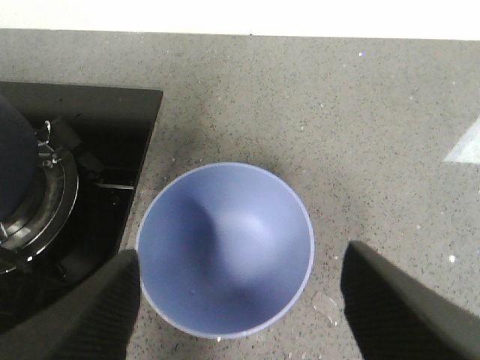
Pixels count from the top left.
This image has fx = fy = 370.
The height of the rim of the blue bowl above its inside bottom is 6.4 centimetres.
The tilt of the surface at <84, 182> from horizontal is 2 degrees.
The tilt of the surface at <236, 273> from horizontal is 4 degrees.
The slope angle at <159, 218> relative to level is 77 degrees.
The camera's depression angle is 64 degrees.
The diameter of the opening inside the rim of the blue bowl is 13.8 centimetres.
